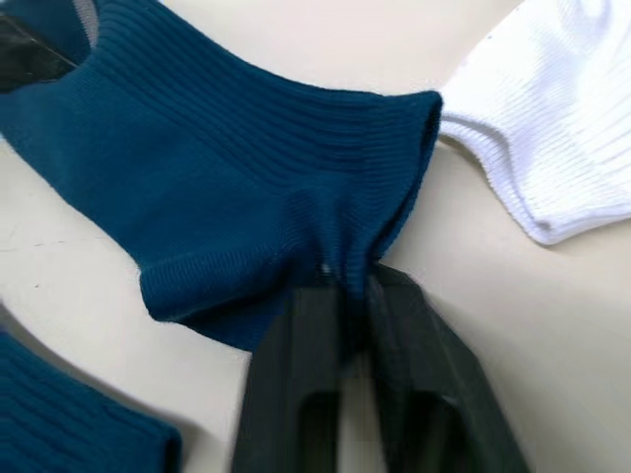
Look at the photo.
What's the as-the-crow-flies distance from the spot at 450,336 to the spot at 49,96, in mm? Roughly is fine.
roughly 153 millimeters
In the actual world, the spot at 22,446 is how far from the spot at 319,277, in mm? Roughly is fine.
roughly 83 millimeters
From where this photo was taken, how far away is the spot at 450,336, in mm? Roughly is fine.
roughly 69 millimeters
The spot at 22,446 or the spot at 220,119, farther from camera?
the spot at 220,119
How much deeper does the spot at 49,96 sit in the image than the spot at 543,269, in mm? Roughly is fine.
roughly 38 millimeters
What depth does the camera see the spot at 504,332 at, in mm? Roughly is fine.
roughly 94 millimeters
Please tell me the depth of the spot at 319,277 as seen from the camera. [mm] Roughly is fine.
roughly 92 millimeters
